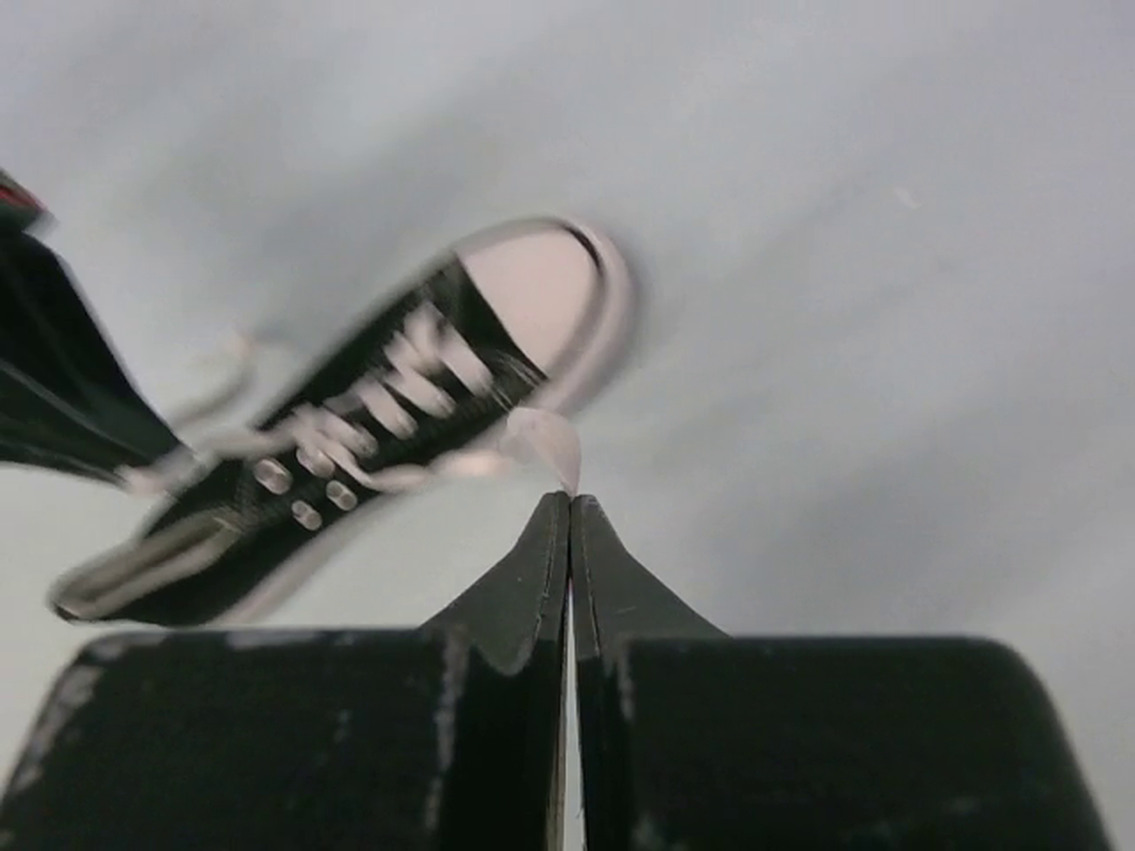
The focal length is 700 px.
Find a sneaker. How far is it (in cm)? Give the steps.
Pixel: (518, 318)
Edges: (86, 622), (621, 260)
Size in pixels = sqrt((621 - 86)^2 + (622 - 260)^2) = 646 px
True size: about 24.4 cm
Distance from the camera = focal length * true size / size in pixels = 700 * 24.4 / 646 = 26.4 cm
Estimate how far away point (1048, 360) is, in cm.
28.0
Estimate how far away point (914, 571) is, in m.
0.273
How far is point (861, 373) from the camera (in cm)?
29.2
